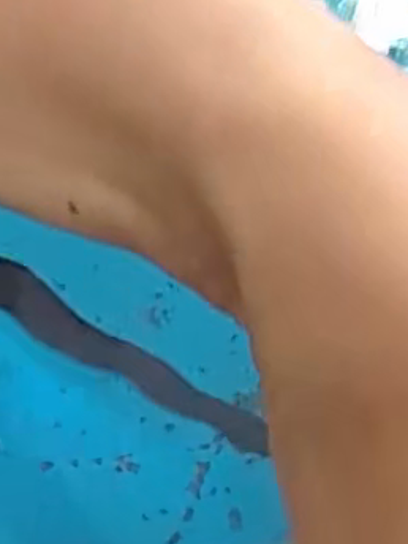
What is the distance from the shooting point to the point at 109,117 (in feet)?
0.43

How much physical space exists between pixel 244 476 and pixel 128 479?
0.03m

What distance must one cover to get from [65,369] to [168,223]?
0.12 metres

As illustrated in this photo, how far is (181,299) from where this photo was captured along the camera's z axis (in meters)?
0.26

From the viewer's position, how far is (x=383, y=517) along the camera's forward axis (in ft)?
0.31

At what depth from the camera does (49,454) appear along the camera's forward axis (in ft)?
0.77

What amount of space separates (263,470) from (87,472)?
0.04 meters

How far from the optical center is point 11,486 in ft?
0.76

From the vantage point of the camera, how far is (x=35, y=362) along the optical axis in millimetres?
250

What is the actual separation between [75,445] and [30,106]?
0.12 m

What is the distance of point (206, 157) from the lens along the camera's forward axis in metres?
0.12

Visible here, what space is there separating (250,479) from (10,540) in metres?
0.06

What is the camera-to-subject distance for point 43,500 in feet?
0.75

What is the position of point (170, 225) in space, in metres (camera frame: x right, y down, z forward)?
(-0.005, -0.006, 0.132)

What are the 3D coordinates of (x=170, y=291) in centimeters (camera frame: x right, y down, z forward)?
(-0.9, 0.6, 25.6)

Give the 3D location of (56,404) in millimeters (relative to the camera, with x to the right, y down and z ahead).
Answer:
(-39, 35, 242)

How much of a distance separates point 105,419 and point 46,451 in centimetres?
1.7

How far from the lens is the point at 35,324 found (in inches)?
8.54
